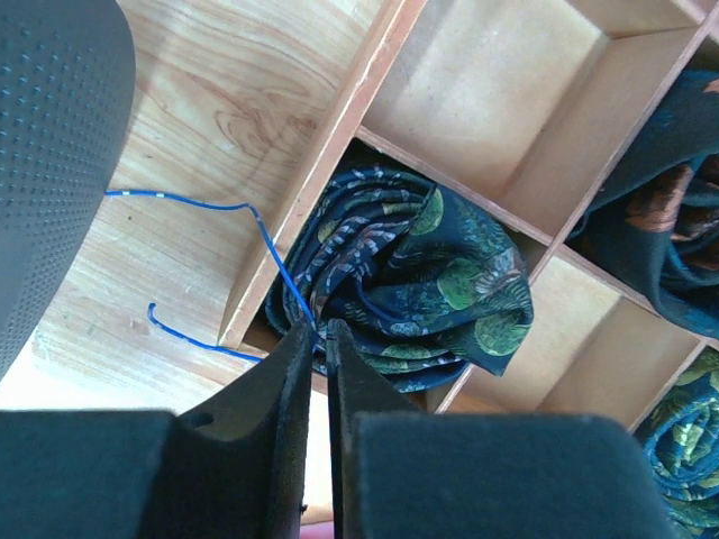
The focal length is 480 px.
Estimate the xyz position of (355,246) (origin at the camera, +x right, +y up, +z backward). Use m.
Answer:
(-0.001, 0.007, -0.152)

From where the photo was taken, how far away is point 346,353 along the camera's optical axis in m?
0.11

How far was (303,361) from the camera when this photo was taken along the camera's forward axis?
11.7cm

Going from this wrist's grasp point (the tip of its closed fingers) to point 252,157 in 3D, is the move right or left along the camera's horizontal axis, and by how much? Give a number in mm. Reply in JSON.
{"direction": "left", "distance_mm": 32}

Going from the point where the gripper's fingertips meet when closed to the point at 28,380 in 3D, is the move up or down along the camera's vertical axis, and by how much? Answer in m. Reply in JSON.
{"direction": "down", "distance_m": 0.031}

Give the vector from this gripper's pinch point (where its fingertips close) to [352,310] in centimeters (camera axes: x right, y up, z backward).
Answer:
(0.9, 0.5, -1.5)

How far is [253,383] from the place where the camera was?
0.09 metres

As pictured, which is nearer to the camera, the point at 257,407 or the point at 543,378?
the point at 257,407

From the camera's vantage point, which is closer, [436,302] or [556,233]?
[436,302]

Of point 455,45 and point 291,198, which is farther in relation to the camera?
point 455,45

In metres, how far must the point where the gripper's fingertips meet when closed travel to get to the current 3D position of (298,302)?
0.02

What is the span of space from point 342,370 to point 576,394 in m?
0.18

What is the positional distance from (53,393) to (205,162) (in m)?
0.13

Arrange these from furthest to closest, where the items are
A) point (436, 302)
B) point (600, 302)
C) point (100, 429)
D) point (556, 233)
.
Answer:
1. point (600, 302)
2. point (556, 233)
3. point (436, 302)
4. point (100, 429)

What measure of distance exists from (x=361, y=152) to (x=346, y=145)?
0.01 m

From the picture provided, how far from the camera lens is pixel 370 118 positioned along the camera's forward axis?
0.630 feet

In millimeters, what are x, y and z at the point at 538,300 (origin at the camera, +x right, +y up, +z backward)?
(86, -15, -234)

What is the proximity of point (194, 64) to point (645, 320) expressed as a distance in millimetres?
223

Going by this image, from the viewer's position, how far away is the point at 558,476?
0.103 ft

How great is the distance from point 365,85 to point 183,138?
0.08 meters

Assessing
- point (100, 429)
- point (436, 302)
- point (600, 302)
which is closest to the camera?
point (100, 429)

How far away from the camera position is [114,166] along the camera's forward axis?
17.8cm

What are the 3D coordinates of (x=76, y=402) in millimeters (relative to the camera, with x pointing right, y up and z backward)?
(-131, -62, -218)

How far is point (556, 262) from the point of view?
0.23 meters

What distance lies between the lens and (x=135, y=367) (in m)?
0.22

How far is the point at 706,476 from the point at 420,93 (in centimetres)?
22.9

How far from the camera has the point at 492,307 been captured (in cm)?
15.0
